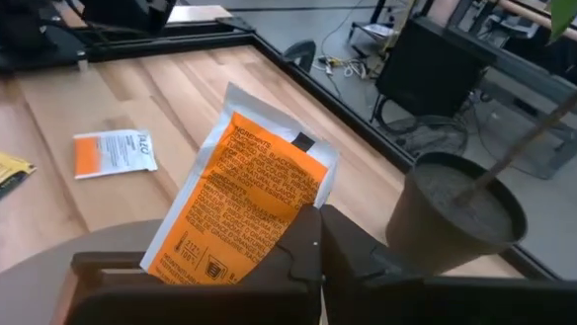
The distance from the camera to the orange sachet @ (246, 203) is 4.5 inches.
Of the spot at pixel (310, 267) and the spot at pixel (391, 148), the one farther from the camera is the spot at pixel (391, 148).
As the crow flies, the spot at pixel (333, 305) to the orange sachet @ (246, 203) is 1.9 inches.
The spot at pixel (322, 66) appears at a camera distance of 105.8 inches.
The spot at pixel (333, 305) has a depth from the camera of 3.2 inches.
